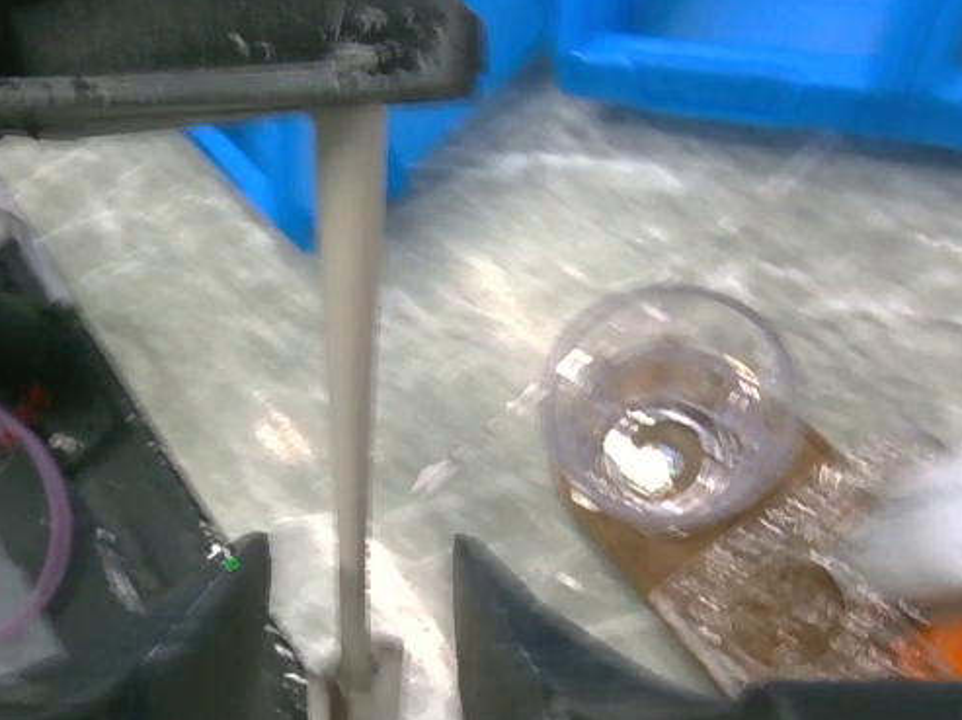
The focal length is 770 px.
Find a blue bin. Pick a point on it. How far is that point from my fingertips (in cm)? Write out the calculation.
Where the fingertips would meet: pixel (357, 553), depth: about 14.9 cm
Blue bin: pixel (781, 61), depth: about 33.5 cm
Ahead = object depth - fingertip depth = 33.5 - 14.9 = 18.6 cm
Right of the fingertips: about 18.0 cm
Down from the fingertips: about -19.4 cm
Distance = sqrt(ahead^2 + right^2 + down^2) = sqrt(18.6^2 + 18.0^2 + (-19.4)^2) = 32.3 cm
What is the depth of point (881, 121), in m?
0.34
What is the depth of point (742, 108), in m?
0.36
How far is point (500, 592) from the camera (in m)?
0.11
